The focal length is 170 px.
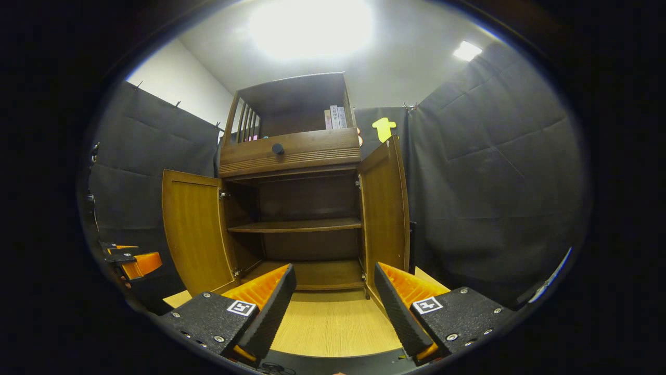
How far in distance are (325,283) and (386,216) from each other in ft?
1.500

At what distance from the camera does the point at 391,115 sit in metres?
1.591

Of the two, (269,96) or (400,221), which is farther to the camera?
(269,96)

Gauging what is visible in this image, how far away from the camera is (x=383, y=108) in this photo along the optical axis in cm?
161.2

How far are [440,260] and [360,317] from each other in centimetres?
87.5

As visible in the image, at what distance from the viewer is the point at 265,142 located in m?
0.588

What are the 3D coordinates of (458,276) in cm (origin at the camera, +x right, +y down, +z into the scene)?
(81.7, 63.3, 74.8)

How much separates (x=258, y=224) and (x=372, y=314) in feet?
2.138

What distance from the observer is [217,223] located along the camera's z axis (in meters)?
0.513

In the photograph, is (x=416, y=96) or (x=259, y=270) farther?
(x=416, y=96)

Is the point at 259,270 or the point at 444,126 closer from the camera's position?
the point at 259,270

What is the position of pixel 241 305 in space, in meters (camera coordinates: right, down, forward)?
(-0.051, 0.072, 0.062)

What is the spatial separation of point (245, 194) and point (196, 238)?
393 millimetres

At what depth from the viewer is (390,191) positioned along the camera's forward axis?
1.143ft

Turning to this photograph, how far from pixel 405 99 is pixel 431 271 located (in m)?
2.117

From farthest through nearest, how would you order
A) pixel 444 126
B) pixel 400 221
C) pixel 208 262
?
pixel 444 126
pixel 208 262
pixel 400 221

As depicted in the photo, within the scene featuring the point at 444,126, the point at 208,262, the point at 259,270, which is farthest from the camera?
the point at 444,126

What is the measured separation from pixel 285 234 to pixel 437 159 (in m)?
1.231

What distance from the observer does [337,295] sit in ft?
1.980

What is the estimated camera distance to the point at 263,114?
99.7 centimetres

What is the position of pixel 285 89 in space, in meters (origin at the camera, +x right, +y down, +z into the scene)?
(-0.285, -0.684, 0.796)

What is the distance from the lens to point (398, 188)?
30.7 centimetres

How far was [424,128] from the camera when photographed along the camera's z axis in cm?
125.0
